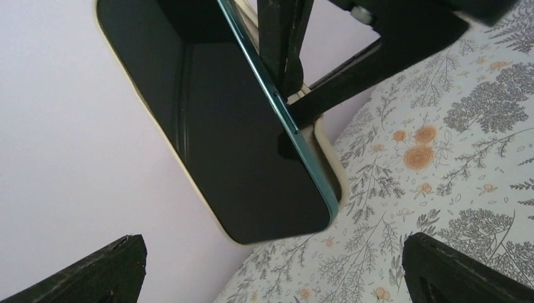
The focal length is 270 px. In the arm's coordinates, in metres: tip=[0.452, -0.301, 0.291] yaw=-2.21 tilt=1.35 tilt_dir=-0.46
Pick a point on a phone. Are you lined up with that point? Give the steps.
Phone: pixel (181, 42)
Spot straight below the gripper: below the picture
Offset right in the picture ~ -0.001 m
Offset up in the picture ~ 0.068 m
Picture right, in the arm's axes = (cos(yaw), sin(yaw)) = (cos(-2.21), sin(-2.21)) = (-0.597, -0.803)
Picture up, in the arm's axes = (-sin(yaw), cos(yaw)) = (0.803, -0.597)
Move = offset right * picture right + offset up * picture up = -0.001 * (-0.597, -0.803) + 0.068 * (0.803, -0.597) = (0.055, -0.040) m
New position = tip + move = (0.452, -0.301) + (0.055, -0.040) = (0.507, -0.341) m
Distance to move = sqrt(0.055**2 + (-0.040)**2) = 0.068 m
Lined up (within 0.02 m)? 0.068 >= 0.02, so no
